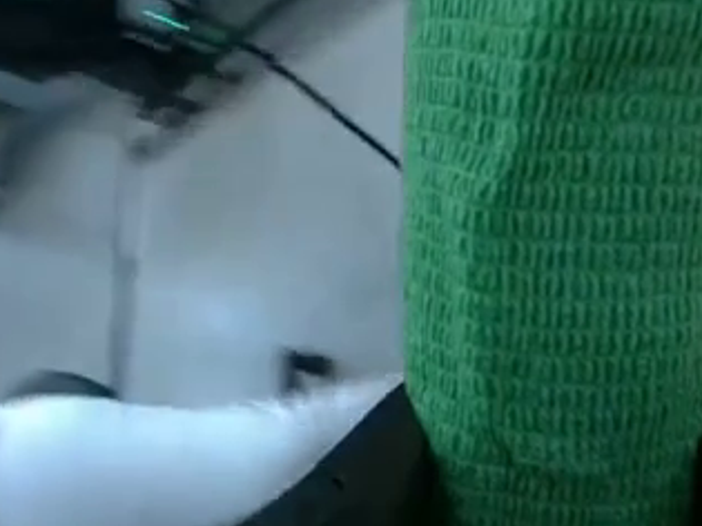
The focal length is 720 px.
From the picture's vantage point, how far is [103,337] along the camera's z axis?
2.141 meters

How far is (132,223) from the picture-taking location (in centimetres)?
216.2

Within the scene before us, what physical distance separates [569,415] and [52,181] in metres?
2.795

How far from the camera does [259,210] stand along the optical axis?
1717 mm

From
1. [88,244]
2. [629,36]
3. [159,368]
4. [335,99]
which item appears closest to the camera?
[629,36]

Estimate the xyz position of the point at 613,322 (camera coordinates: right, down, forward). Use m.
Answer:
(0.026, 0.006, 0.067)

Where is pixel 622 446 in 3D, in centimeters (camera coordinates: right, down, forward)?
(2.8, 1.9, 7.0)

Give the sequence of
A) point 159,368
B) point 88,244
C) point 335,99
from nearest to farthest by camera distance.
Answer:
point 335,99, point 159,368, point 88,244

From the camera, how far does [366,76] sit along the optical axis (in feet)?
4.991

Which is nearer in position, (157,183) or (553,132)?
(553,132)

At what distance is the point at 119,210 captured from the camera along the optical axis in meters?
2.236

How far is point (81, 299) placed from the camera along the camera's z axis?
7.497 ft

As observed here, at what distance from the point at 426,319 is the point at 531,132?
23 mm

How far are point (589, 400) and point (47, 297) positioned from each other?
2.591m

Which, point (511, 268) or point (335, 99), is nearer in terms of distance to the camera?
point (511, 268)

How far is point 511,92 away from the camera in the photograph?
65mm

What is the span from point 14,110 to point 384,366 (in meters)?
2.239

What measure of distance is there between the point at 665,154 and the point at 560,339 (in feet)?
0.066

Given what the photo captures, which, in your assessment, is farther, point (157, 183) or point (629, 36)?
point (157, 183)

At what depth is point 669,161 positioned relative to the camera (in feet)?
0.208

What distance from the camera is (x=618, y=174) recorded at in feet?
0.211

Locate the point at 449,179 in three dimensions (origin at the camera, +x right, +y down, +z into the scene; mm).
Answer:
(10, -8, 72)

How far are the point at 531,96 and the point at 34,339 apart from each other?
103.22 inches
